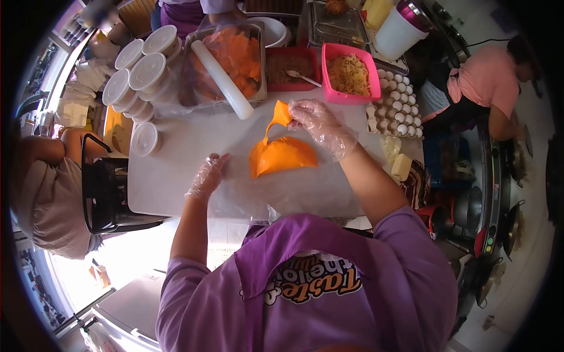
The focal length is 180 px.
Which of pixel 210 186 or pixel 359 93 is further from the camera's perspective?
pixel 359 93

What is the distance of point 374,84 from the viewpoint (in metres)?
0.486

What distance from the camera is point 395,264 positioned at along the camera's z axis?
188mm

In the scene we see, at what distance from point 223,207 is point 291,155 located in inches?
10.05

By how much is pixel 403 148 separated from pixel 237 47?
68.7cm

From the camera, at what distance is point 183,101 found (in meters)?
0.378

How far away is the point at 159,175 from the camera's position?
0.518 meters

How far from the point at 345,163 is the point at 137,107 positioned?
594 millimetres

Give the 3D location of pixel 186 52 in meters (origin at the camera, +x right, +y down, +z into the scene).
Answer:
(-0.308, -0.397, 0.388)

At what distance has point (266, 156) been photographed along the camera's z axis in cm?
53.2

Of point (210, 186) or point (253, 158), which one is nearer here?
point (210, 186)

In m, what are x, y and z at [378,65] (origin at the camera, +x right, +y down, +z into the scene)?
(0.376, -0.467, 0.550)

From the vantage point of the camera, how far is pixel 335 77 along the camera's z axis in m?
0.503

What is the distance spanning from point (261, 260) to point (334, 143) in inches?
8.86

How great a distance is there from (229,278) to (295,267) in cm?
9.8

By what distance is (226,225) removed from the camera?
1.217m

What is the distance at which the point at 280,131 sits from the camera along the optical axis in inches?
21.97

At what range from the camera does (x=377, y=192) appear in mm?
316

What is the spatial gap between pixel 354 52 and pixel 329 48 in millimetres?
91

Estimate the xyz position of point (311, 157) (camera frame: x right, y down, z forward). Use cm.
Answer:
(7.8, -7.0, 53.9)
